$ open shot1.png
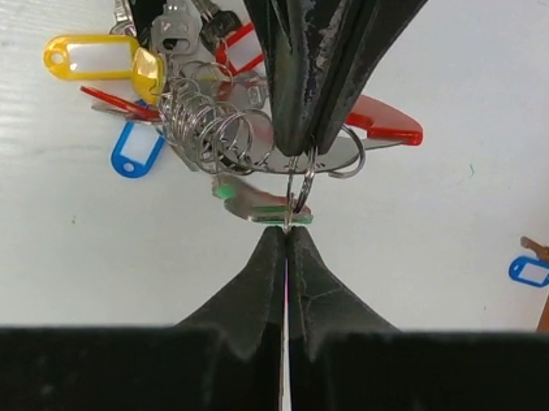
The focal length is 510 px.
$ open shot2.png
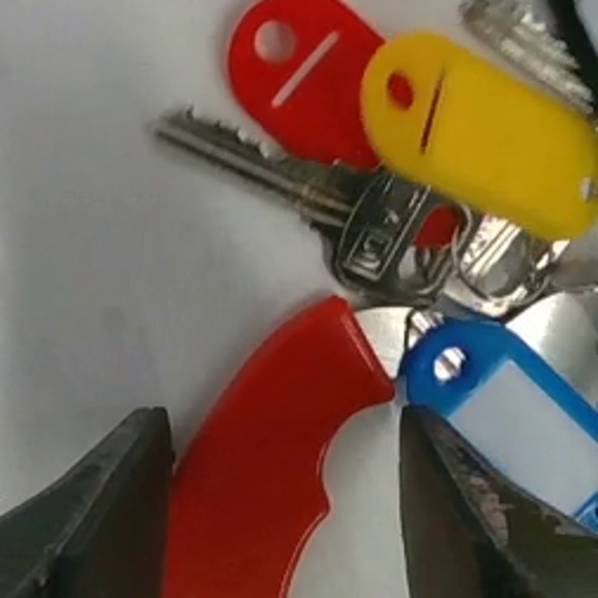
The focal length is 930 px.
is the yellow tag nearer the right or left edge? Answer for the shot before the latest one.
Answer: Left.
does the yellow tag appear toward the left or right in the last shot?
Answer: Right.
